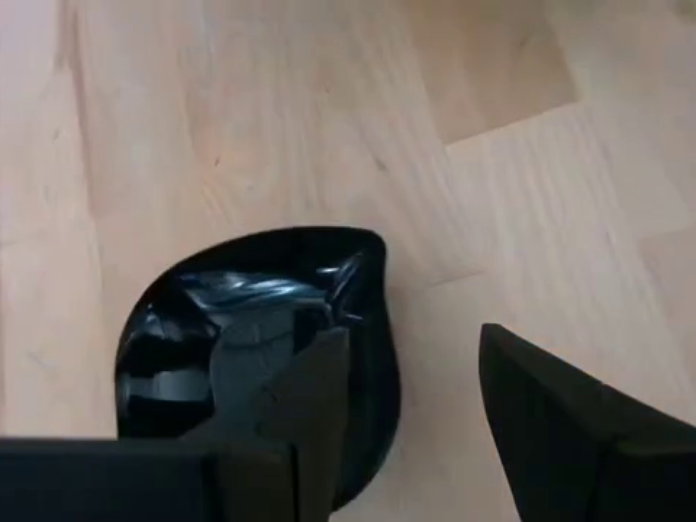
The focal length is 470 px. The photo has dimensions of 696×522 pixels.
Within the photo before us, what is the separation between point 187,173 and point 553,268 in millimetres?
139

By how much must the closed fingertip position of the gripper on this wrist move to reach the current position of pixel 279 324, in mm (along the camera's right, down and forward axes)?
(-35, -1, 30)

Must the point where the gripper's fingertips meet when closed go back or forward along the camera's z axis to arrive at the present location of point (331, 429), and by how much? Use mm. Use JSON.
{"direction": "back", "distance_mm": 28}

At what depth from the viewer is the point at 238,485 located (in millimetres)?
41

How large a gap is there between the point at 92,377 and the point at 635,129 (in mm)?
211

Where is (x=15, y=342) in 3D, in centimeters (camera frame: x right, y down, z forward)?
(-13.2, 3.3, 18.9)

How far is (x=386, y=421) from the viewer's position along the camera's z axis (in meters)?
0.139

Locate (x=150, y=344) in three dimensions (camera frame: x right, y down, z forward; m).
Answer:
(-0.061, 0.026, 0.146)

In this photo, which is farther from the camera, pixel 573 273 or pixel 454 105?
pixel 454 105

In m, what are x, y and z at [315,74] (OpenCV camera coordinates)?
(-0.012, -0.072, 0.183)

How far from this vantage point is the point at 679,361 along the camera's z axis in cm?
13.2

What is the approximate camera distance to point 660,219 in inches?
5.60

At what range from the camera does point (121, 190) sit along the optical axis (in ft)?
0.632

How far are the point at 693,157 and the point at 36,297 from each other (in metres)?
0.244

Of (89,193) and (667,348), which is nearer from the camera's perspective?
(667,348)

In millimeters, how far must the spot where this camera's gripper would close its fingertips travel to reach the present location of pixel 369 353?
30

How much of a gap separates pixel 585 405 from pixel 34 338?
19.9 cm

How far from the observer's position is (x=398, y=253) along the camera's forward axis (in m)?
0.160

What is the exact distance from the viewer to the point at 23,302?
0.192 m

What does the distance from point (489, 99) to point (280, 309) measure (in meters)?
0.103

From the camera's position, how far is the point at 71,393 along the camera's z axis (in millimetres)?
178

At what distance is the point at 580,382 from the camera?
7.4 centimetres

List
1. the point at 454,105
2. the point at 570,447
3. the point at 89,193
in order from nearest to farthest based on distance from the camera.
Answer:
1. the point at 570,447
2. the point at 454,105
3. the point at 89,193

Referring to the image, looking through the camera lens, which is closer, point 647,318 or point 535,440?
point 535,440

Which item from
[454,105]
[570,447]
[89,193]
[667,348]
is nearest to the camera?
[570,447]

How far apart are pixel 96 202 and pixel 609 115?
0.644 ft

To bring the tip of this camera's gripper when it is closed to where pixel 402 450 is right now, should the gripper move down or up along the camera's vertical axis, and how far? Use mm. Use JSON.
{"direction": "down", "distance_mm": 40}
